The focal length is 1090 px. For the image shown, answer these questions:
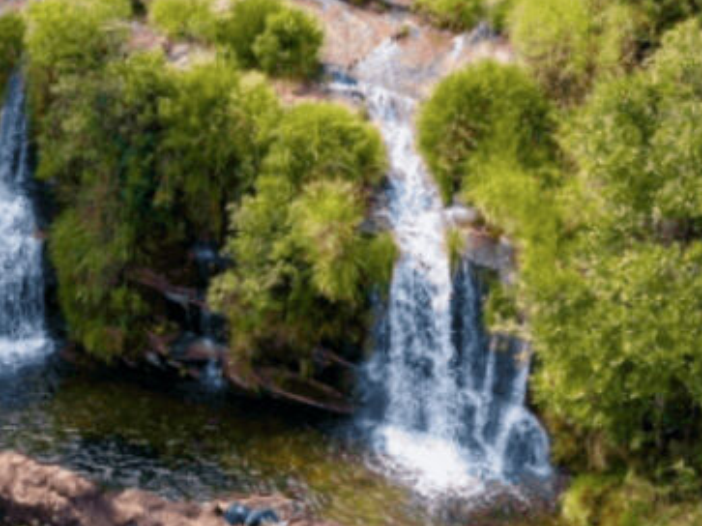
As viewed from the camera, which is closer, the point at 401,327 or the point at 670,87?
the point at 670,87

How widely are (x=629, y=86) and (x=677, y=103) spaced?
1044 mm

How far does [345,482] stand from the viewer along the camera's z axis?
21.2 meters

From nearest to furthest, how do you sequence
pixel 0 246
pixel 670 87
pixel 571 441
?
pixel 670 87 → pixel 571 441 → pixel 0 246

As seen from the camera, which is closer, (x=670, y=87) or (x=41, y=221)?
(x=670, y=87)

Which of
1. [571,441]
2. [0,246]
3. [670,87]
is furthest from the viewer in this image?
[0,246]

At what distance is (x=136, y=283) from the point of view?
80.9 ft

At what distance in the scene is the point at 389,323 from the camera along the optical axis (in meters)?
23.0

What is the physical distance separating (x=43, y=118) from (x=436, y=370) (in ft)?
35.6

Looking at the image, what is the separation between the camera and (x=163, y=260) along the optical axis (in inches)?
976

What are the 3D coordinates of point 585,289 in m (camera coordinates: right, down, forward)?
(3.89, 0.43, 18.75)

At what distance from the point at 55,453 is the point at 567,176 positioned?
1166cm

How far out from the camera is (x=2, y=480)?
1739 centimetres

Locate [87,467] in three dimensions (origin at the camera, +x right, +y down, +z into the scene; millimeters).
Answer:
(-5150, 3993, 21086)

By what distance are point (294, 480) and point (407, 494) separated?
2151mm

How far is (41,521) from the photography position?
17.1 meters

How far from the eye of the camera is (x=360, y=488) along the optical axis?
2108 cm

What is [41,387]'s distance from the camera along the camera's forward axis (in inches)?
928

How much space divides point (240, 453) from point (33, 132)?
9738 mm

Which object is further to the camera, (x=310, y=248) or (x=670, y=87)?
(x=310, y=248)

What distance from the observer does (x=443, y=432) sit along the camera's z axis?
22769 millimetres

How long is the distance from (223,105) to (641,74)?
8876 millimetres

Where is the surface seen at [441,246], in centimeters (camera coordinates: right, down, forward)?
(185, -35, 2286)
